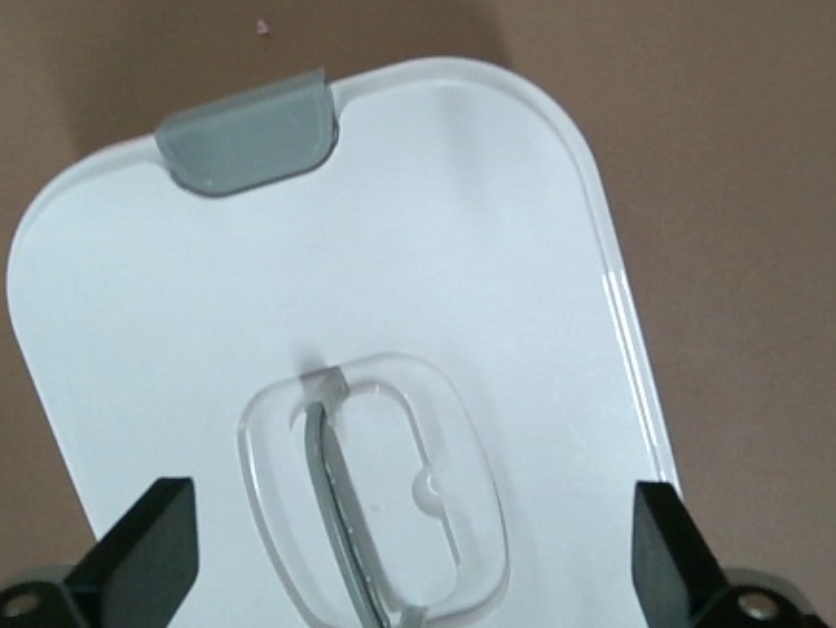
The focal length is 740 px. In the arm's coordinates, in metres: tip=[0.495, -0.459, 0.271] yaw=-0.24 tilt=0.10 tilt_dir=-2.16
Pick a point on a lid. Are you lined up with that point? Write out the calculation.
Lid: at (381, 345)
Spot straight below the gripper: (445, 345)
Offset right in the image ≈ -0.025 m
Offset up in the image ≈ 0.000 m
Image right, in the arm's axes = (cos(yaw), sin(yaw)) = (cos(-0.24), sin(-0.24)) = (0.971, -0.238)
Image up, in the arm's axes = (-sin(yaw), cos(yaw)) = (0.238, 0.971)
Move = offset right × image right + offset up × image up = -0.025 × (0.971, -0.238) + 0.000 × (0.238, 0.971) = (-0.024, 0.006) m
Target = tip + move = (0.495, -0.459) + (-0.024, 0.006) = (0.471, -0.453) m
Length of the move = √((-0.024)² + 0.006²) = 0.025 m
Lined up (within 0.02 m)? 0.025 ≥ 0.02, so no
